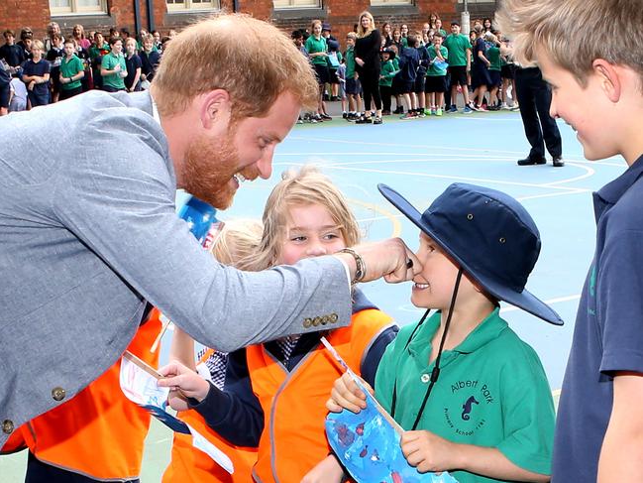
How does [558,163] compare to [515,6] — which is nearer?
[515,6]

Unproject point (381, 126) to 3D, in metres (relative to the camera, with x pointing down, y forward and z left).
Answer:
(-2.47, 19.83, -1.30)

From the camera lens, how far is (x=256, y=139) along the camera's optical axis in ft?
7.79

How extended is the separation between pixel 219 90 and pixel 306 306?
1.91 ft

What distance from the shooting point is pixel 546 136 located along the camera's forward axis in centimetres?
1244

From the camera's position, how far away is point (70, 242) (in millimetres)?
2074

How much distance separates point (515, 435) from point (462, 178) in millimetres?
9704

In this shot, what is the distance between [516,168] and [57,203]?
36.6ft

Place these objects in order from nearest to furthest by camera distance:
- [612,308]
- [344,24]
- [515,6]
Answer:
[612,308] → [515,6] → [344,24]

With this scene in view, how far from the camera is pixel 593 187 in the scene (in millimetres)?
10744

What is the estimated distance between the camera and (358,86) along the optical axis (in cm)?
2120

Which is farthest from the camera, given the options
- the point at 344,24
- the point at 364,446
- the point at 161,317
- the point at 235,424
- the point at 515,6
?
the point at 344,24

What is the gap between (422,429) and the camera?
2494 millimetres

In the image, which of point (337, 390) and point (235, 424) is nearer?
point (337, 390)

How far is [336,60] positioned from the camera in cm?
2286

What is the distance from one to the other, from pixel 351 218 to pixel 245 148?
0.81 m

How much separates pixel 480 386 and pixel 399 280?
353 millimetres

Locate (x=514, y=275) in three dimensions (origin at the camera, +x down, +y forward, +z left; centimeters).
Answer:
(9, 250, -52)

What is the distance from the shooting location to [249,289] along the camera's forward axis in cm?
210

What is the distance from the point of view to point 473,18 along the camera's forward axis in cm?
3108

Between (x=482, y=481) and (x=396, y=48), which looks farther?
(x=396, y=48)

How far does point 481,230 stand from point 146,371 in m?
0.97

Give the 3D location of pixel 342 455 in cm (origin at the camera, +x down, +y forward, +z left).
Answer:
(56, 242, -5)
